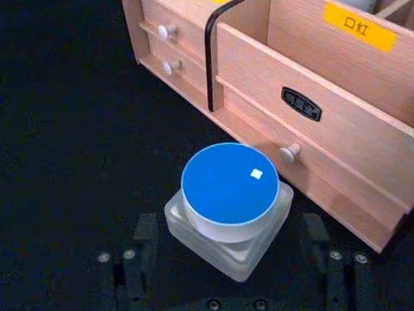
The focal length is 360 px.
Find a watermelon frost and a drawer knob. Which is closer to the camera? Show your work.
Watermelon frost: pixel (230, 188), depth ≈ 19.4 cm
Drawer knob: pixel (289, 152), depth ≈ 24.5 cm
Depths: 19.4 < 24.5
Closer to the camera: watermelon frost
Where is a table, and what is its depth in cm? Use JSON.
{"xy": [34, 121], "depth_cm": 31.4}
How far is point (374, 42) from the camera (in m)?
0.225
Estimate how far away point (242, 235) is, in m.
0.185
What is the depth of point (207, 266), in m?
0.221
